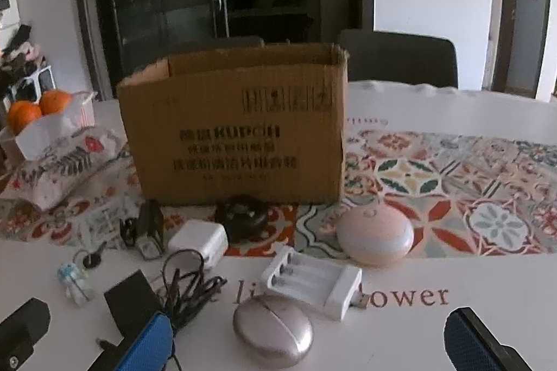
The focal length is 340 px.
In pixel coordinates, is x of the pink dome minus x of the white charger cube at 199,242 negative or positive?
positive
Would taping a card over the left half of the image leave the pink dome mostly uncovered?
yes
